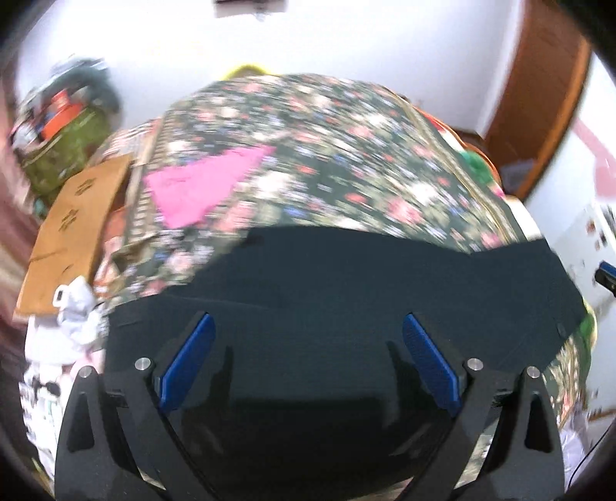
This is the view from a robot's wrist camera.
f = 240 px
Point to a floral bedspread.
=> (308, 153)
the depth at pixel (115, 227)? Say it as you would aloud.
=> Forty-one centimetres
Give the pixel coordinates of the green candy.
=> Not in this picture
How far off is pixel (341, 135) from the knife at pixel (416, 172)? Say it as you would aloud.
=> No knife visible
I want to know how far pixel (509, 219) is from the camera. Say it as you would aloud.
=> Thirty centimetres
